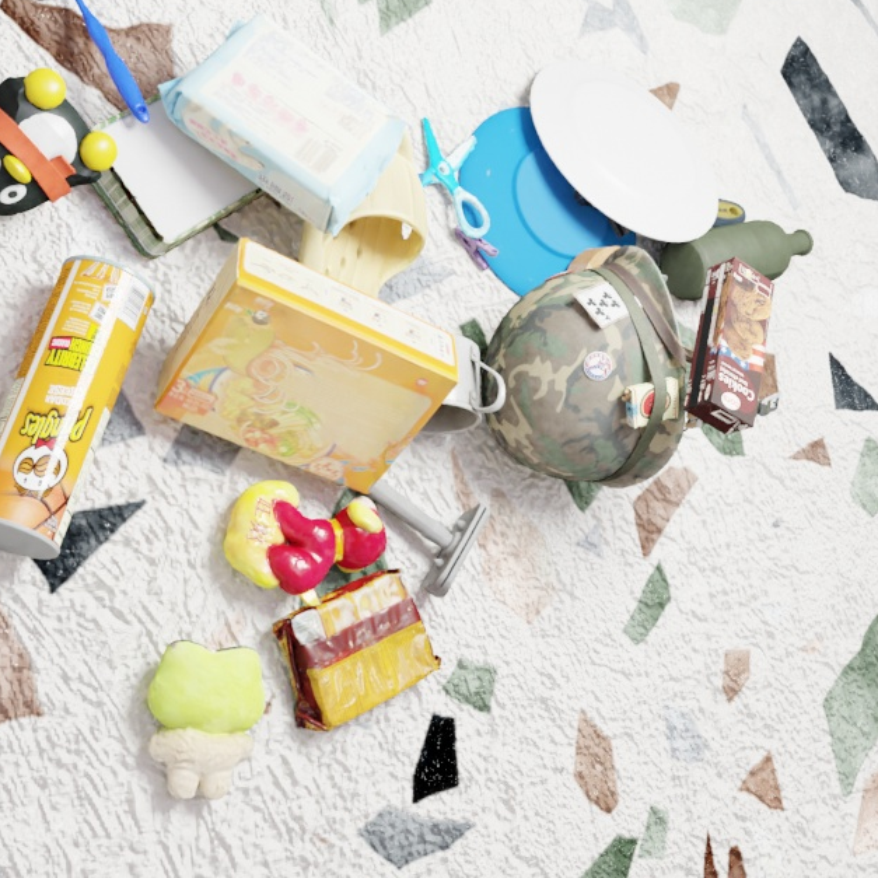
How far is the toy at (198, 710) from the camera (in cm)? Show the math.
Opposite edges: (185, 640), (185, 800)
True span ≈ 12.0 cm
Span in the image = 800 - 640 = 160 px
Focal length ≈ 1280 px
Distance from the camera = focal length * true span / span in the image = 1280 * 12.0 / 160 = 96.0 cm
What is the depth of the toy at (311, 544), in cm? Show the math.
Opposite edges: (223, 538), (387, 538)
True span ≈ 13.2 cm
Span in the image = 387 - 223 = 164 px
Distance from the camera = focal length * true span / span in the image = 1280 * 13.2 / 164 = 103.0 cm
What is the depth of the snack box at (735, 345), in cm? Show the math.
Opposite edges: (747, 263), (723, 432)
True span ≈ 14.5 cm
Span in the image = sqrt((747 - 723)^2 + (432 - 263)^2) = 171 px
Distance from the camera = focal length * true span / span in the image = 1280 * 14.5 / 171 = 108.5 cm
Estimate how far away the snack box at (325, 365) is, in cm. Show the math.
Opposite edges: (189, 318), (423, 427)
True span ≈ 20.6 cm
Span in the image = sqrt((423 - 189)^2 + (427 - 318)^2) = 258 px
Distance from the camera = focal length * true span / span in the image = 1280 * 20.6 / 258 = 102.2 cm
